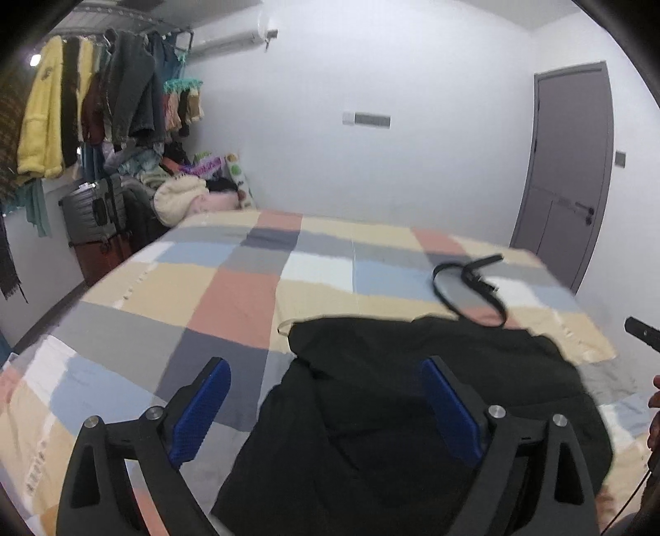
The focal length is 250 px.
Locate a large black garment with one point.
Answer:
[413,408]

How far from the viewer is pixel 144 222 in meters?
1.40

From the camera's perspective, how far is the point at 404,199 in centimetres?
177.6

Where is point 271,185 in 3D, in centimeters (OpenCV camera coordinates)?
(-44.3, -79.1, 182.8)

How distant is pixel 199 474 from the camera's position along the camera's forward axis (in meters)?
0.18

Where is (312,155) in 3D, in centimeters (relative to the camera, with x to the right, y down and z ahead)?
(-11.1, -96.7, 168.0)

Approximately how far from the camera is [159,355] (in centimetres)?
31.8

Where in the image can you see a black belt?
(466, 284)

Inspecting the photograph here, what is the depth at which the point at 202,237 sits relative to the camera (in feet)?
2.43

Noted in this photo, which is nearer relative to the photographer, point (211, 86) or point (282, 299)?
point (282, 299)

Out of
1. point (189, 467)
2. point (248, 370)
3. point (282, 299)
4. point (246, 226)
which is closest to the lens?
point (189, 467)

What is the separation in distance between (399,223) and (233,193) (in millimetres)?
1288

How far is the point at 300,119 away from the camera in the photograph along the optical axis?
1.54 metres

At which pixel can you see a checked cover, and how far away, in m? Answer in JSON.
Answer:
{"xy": [231, 297], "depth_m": 0.468}

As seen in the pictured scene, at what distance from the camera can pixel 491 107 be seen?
4.089ft

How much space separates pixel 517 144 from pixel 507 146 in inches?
4.34

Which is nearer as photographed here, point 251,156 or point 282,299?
point 282,299

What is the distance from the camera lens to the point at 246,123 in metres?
1.57

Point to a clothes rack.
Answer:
(95,102)

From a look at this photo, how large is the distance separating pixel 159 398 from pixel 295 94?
194.5 cm

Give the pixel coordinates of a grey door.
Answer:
(569,165)

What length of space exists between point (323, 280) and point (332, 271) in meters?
0.05
